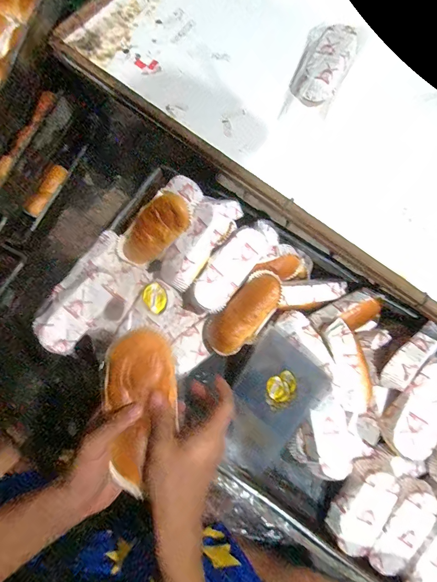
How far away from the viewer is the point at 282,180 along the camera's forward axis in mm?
518

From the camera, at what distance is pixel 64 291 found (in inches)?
19.28

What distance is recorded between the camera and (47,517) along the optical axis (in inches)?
11.14

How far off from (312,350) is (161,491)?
0.863ft

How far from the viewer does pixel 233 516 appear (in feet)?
1.639

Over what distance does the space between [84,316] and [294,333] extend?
314 millimetres

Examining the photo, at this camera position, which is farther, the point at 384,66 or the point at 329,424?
the point at 384,66

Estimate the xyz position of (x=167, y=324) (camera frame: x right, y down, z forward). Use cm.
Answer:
(-8.4, 5.5, 53.1)

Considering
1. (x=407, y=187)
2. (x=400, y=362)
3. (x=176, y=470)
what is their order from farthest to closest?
1. (x=407, y=187)
2. (x=400, y=362)
3. (x=176, y=470)

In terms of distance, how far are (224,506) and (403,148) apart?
0.645 m

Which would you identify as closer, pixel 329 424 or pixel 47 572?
pixel 47 572

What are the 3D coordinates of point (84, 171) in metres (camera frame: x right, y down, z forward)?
(-0.315, -0.280, 0.752)

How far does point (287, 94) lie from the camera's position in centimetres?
54.5

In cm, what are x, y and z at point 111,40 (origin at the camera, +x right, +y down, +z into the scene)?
(-18.7, -44.0, 56.3)

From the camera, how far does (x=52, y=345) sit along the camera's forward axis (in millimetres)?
473

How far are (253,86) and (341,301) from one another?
39.5cm

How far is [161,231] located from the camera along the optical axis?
0.499m

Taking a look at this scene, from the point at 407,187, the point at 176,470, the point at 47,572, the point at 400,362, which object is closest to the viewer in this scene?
the point at 176,470

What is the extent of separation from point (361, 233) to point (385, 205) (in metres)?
0.060

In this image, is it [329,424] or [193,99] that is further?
[193,99]

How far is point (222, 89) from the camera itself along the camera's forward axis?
1.794 ft

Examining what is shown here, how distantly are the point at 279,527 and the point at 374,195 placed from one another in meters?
0.544

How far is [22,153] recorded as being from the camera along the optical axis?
2.003ft
